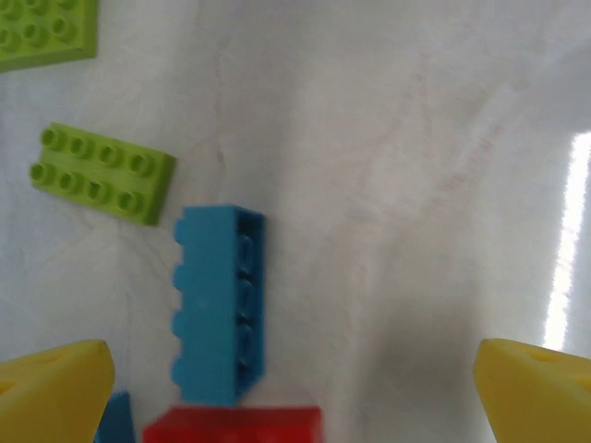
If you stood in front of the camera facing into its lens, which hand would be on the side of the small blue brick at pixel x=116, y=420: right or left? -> Right.
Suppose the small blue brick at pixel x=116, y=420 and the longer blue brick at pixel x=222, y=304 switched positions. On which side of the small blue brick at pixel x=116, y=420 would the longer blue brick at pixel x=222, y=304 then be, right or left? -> Left.
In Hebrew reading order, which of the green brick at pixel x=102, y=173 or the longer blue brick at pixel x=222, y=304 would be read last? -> The green brick.
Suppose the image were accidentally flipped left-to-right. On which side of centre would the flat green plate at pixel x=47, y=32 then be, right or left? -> Right.
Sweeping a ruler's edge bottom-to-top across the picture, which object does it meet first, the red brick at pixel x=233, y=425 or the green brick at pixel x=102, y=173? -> The red brick.
